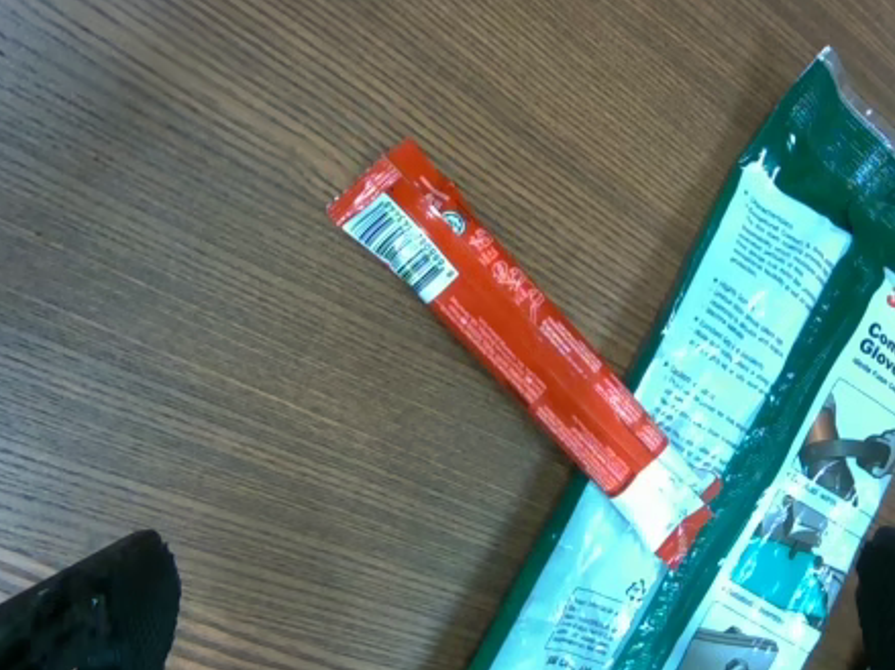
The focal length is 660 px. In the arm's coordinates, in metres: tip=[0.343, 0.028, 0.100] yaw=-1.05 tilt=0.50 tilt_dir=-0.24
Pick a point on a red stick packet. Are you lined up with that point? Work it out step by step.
Red stick packet: pixel (400, 210)
Where the gripper would land: (385, 408)
Offset right in the image ≈ 0.004 m
Offset up in the image ≈ 0.060 m
Image right, in the arm's axes = (cos(yaw), sin(yaw)) = (cos(-1.05), sin(-1.05)) = (0.498, -0.867)
Image up, in the arm's axes = (-sin(yaw), cos(yaw)) = (0.867, 0.498)
Move = offset right × image right + offset up × image up = 0.004 × (0.498, -0.867) + 0.060 × (0.867, 0.498) = (0.054, 0.026) m
Goal = tip + move = (0.343, 0.028) + (0.054, 0.026) = (0.397, 0.054) m
Distance to move = √(0.054² + 0.026²) = 0.060 m
Lined up (within 0.02 m)? 0.060 ≥ 0.02, so no
